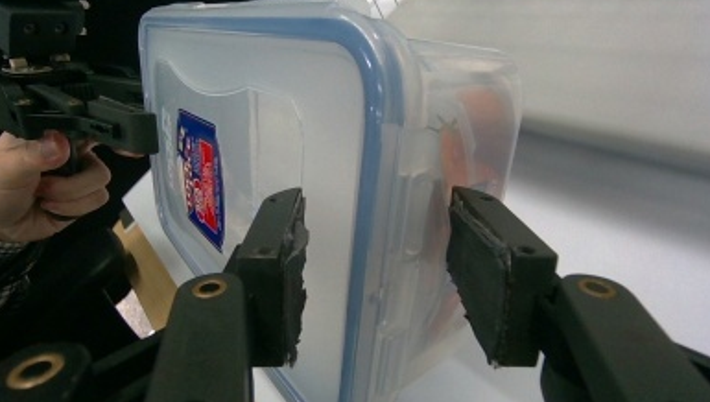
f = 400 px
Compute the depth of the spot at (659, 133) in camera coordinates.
8.5 in
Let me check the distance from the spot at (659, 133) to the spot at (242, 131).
8.5 in
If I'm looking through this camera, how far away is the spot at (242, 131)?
6.1 in
